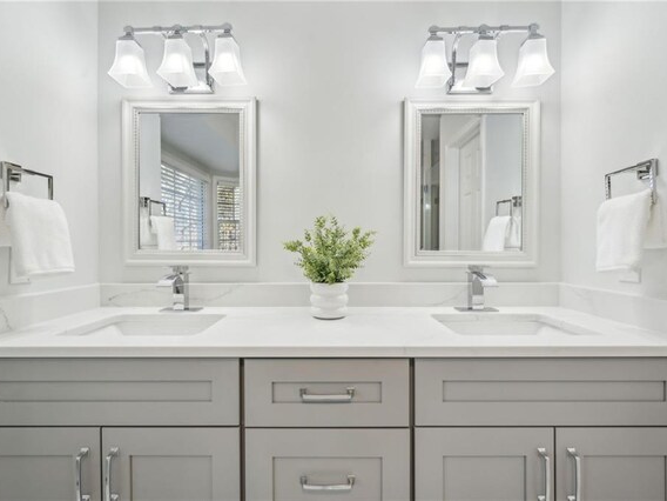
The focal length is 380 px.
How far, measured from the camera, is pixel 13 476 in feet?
3.28

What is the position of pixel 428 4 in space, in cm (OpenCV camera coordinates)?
(39, -103, 160)

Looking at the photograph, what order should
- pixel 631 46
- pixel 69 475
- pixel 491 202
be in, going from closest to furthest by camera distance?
pixel 69 475
pixel 631 46
pixel 491 202

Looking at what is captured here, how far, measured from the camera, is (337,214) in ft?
5.26

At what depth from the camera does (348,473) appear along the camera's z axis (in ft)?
3.31

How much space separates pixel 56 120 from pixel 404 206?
1346mm

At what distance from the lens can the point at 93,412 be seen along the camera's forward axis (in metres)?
1.00

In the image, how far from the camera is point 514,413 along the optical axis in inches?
39.7

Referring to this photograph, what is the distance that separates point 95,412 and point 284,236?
2.89ft

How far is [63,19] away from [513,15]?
5.81 ft

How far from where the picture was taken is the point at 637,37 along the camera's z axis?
1.21 metres

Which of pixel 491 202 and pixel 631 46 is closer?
pixel 631 46

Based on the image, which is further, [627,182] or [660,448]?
[627,182]

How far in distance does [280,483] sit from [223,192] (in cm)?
108

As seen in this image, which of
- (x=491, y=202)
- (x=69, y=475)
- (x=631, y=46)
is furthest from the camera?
(x=491, y=202)

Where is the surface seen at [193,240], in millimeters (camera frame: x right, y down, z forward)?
(-591, -42, 1597)

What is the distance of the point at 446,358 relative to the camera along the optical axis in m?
1.01

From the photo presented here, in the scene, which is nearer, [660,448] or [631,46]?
[660,448]

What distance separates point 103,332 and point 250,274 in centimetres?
57

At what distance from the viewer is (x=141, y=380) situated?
100cm

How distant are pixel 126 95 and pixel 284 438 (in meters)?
1.48

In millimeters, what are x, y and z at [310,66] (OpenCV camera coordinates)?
(-97, -770, 1595)

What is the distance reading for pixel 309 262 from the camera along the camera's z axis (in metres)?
1.37
